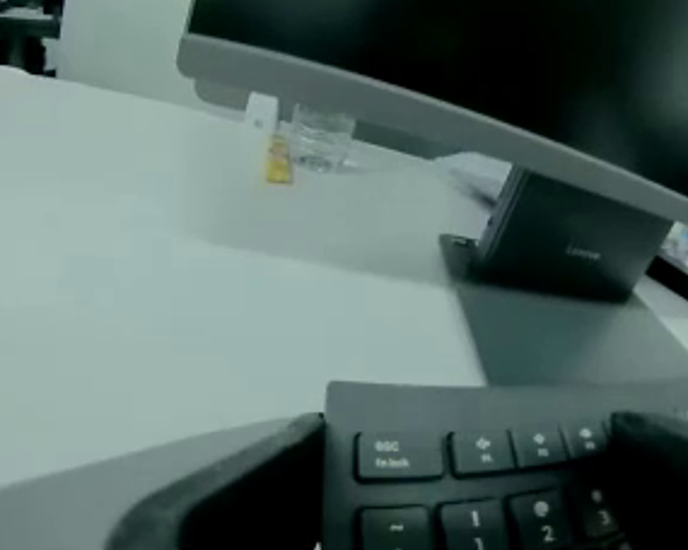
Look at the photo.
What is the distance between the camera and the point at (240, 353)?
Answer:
19.2 cm.
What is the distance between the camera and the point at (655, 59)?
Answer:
10.8 cm.
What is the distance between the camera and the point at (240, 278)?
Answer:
23.8 cm.
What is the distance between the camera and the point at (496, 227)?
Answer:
24.2 cm.
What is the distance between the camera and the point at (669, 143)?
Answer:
12.8 cm.
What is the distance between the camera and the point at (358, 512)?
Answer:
8.2 cm.
